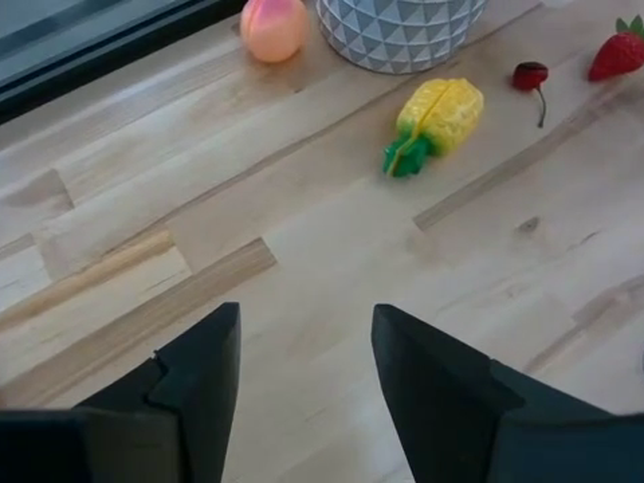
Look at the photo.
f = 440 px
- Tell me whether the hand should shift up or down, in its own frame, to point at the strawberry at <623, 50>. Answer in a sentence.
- In the gripper's own frame, pointing straight at the strawberry at <623, 50> requires the gripper to move up.
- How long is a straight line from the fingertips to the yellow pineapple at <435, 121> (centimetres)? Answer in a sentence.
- Distance from the claw tips to the yellow pineapple at <435, 121> is estimated at 22.6 centimetres.
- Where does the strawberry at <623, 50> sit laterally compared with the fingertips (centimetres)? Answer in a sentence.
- In the left-right direction, the strawberry at <623, 50> is displaced from the claw by 25.2 centimetres to the right.
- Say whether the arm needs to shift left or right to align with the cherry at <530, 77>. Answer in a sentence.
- To bring the tool in line with the cherry at <530, 77>, nudge it right.
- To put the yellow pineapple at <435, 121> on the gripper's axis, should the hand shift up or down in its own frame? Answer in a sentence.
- In the gripper's own frame, pointing straight at the yellow pineapple at <435, 121> requires the gripper to move up.
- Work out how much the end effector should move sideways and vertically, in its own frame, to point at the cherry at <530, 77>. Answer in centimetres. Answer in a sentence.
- To line the gripper up with the cherry at <530, 77> in its own frame, it should move 18.8 centimetres to the right and 6.4 centimetres up.
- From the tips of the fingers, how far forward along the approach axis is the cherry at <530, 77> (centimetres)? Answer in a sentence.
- Moving straight along its axis, the tool tip reaches the level of the cherry at <530, 77> after 25.5 centimetres.
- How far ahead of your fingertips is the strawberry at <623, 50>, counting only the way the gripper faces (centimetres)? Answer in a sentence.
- Along the gripper's pointing direction, the strawberry at <623, 50> lies ahead of the fingertips by 25.4 centimetres.
